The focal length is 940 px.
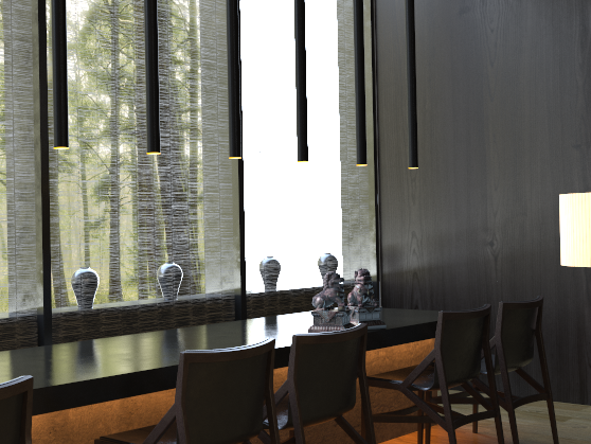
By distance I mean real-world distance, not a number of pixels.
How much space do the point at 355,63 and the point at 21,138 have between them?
1.88 metres

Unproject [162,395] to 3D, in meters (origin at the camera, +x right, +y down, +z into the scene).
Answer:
(-0.58, 0.76, 4.14)

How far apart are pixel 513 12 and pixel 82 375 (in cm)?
433

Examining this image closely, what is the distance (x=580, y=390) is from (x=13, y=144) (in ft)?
12.9

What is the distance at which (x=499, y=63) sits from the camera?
663 cm

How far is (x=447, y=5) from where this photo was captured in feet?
22.7

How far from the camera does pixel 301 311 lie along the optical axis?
6.75 m

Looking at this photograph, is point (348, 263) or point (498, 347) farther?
point (348, 263)

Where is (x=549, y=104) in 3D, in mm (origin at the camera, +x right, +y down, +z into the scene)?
(1741, -807, 6382)

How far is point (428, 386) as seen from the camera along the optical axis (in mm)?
4580

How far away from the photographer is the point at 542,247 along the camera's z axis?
21.1 feet

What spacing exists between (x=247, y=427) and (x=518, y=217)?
3.60 meters

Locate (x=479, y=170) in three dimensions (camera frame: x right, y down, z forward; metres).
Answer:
(1.33, -0.38, 6.75)

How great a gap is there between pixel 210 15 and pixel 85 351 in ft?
9.59

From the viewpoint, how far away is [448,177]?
693 cm

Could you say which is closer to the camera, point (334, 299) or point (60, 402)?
point (60, 402)

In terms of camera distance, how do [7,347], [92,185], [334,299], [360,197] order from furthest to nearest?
1. [360,197]
2. [92,185]
3. [7,347]
4. [334,299]

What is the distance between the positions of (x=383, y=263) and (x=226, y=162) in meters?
1.72

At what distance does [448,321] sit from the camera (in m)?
4.45

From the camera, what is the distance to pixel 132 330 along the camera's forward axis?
221 inches

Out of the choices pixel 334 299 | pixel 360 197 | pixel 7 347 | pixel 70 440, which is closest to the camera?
pixel 70 440

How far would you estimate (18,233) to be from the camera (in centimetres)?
505

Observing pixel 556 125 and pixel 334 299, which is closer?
pixel 334 299
